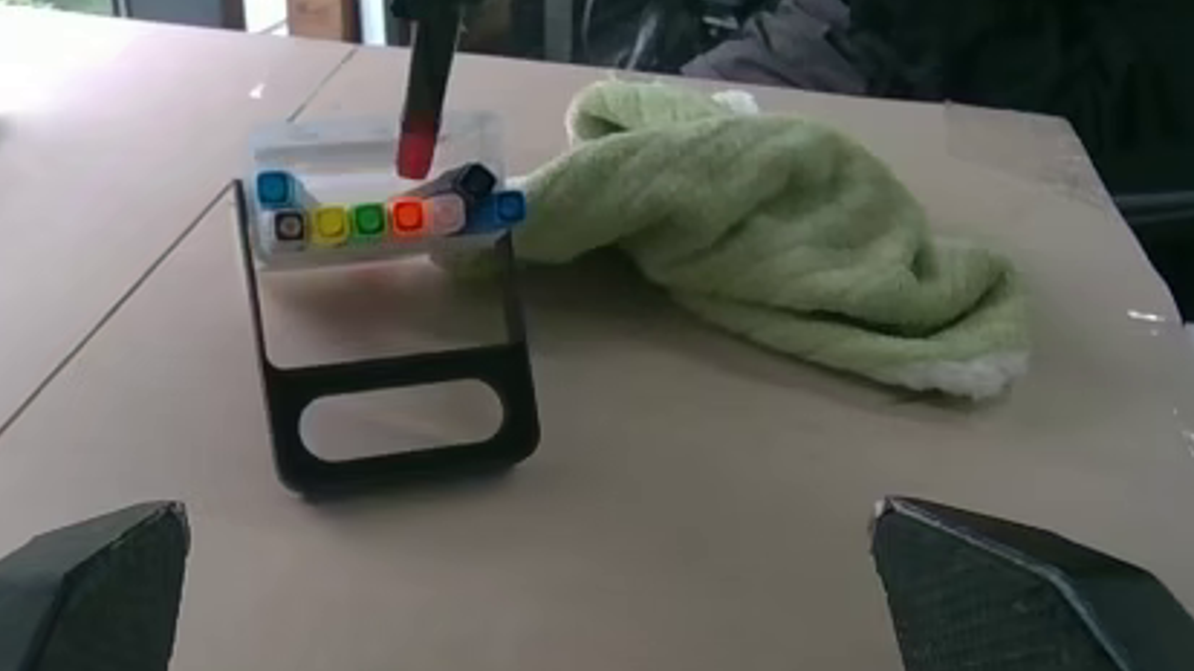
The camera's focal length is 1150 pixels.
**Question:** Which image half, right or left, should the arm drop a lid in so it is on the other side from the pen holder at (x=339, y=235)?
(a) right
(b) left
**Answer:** (a) right

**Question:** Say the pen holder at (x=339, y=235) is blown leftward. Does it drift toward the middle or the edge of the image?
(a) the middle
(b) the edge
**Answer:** (b) the edge

